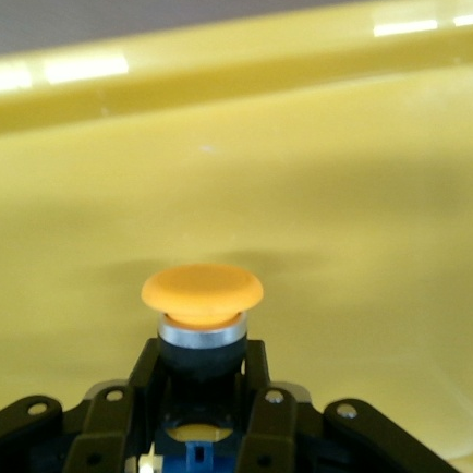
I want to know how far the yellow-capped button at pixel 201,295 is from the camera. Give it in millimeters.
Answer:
128 mm
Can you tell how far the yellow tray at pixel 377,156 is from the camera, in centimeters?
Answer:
18.3 cm
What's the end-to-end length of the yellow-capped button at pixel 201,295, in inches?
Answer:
1.5 in
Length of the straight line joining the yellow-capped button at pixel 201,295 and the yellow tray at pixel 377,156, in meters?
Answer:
0.104 m
